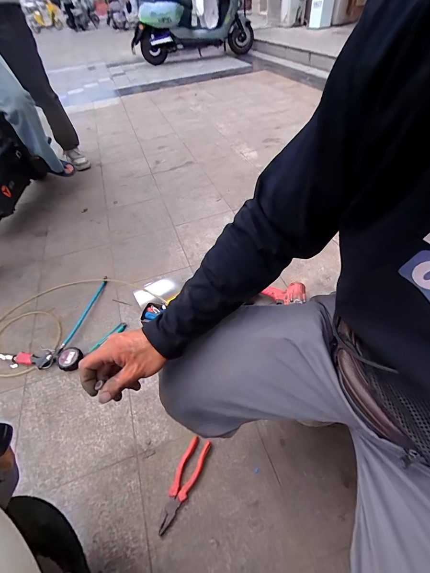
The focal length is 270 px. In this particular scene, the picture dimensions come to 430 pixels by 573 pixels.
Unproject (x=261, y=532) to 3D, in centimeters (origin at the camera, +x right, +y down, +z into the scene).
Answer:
(9.5, 50.3, 55.8)

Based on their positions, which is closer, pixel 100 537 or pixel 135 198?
pixel 100 537

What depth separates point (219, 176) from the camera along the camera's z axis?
1.660 m

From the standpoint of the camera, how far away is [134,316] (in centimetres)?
95.8

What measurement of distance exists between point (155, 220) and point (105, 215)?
0.272 metres

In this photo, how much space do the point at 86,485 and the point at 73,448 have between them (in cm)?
9.4

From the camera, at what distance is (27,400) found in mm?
783

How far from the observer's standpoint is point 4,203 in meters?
1.226

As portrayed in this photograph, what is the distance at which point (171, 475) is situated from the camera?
2.062 feet

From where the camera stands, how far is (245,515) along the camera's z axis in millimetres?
577

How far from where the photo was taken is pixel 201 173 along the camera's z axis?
168.8cm

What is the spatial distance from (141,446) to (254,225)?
613 millimetres

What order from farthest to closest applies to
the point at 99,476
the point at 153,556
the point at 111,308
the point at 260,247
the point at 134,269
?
1. the point at 134,269
2. the point at 111,308
3. the point at 99,476
4. the point at 153,556
5. the point at 260,247

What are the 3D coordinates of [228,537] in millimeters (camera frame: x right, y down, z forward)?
(27, 512, 555)

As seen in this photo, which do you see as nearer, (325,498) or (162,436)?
(325,498)

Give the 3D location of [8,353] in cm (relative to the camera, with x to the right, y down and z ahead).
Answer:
(-66.4, 21.7, 87.8)

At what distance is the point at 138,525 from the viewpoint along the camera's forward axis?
57.5cm

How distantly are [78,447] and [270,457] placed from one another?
0.477m

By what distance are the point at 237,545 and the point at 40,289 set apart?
101.7cm

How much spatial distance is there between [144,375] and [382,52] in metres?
0.415

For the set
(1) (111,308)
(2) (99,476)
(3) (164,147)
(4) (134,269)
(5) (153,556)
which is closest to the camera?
(5) (153,556)

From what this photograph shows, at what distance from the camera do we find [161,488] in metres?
0.614

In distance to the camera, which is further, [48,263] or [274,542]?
[48,263]
